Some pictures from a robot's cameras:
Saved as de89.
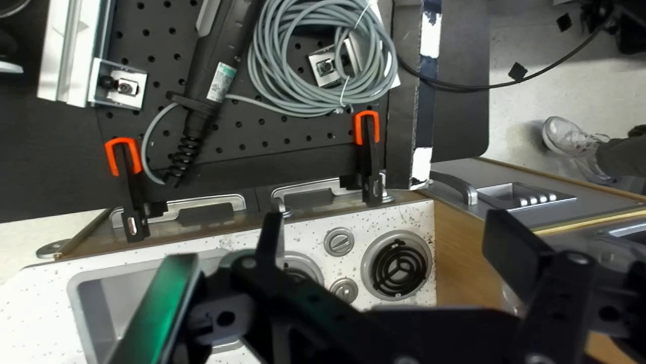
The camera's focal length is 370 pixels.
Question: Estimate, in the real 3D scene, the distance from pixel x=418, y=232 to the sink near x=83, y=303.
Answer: That's roughly 54.7 cm.

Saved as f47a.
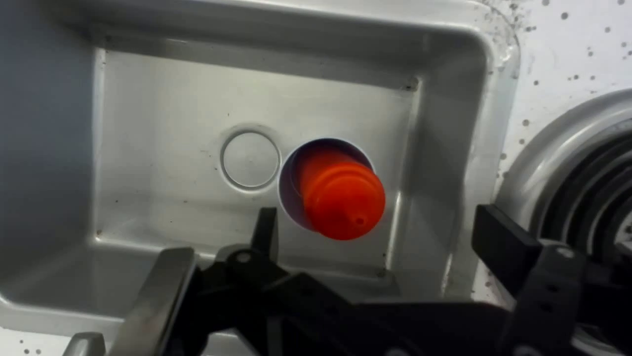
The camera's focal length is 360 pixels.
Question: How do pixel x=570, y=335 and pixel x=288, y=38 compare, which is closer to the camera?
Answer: That's pixel x=570, y=335.

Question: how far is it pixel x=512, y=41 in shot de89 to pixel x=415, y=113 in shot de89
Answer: Close to 95.2 cm.

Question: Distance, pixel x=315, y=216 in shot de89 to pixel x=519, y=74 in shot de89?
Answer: Straight line: 94.9 cm.

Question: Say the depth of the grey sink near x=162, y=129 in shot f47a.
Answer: 24.3 cm, roughly.

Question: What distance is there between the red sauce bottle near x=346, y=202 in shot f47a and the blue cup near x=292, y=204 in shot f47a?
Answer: They're about 4.0 cm apart.

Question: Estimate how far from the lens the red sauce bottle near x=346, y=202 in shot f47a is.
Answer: Around 14.7 cm.

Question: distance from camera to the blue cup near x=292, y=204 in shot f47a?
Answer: Close to 17.9 cm.

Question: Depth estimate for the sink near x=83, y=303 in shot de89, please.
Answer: It's about 56.9 cm away.

